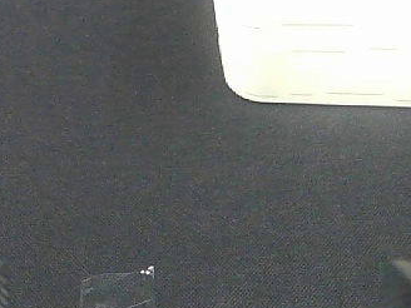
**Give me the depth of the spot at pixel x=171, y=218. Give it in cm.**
40 cm

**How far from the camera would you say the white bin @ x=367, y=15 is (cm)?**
38 cm

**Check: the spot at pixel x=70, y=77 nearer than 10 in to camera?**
no

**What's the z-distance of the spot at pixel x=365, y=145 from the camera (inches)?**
17 in

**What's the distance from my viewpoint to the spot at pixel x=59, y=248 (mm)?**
393 mm

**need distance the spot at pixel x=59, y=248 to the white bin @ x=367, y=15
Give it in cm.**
24 cm

